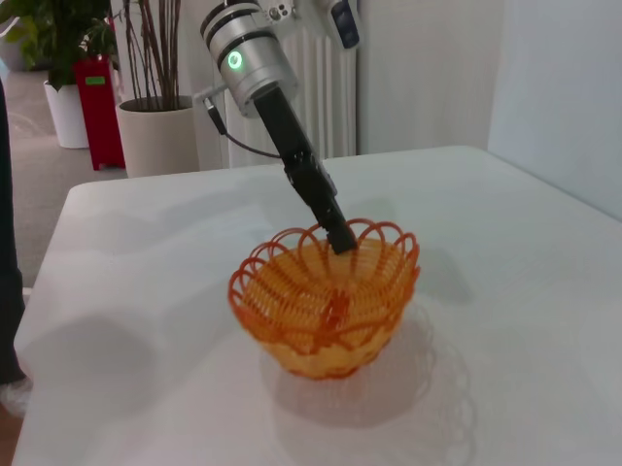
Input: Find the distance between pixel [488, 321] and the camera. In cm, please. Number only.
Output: 45.8
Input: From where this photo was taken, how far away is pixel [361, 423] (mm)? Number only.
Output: 360
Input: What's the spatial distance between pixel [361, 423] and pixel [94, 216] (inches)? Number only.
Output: 17.9
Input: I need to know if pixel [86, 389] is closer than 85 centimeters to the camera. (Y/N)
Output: Y
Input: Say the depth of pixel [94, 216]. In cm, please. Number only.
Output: 68.8
